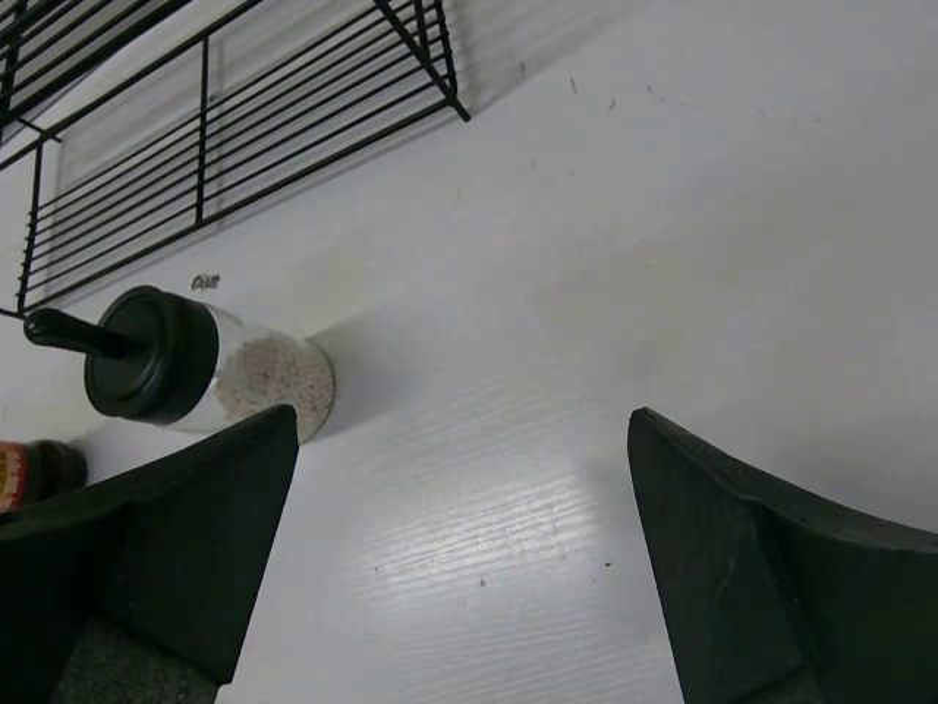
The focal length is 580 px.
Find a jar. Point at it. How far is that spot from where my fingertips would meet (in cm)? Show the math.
Where the fingertips would meet: pixel (459, 421), depth ≈ 14.9 cm
Jar: pixel (173, 363), depth ≈ 24.6 cm
Ahead = object depth - fingertip depth = 24.6 - 14.9 = 9.7 cm
Right of the fingertips ≈ -12.7 cm
Down from the fingertips ≈ -1.3 cm
Total distance = √(ahead² + right² + down²) = √(9.7² + (-12.7)² + (-1.3)²) = 16.0 cm
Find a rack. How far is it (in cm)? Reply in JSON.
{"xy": [249, 138], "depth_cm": 42.9}
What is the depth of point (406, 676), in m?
0.277
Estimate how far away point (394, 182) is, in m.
0.358
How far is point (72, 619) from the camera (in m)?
0.070
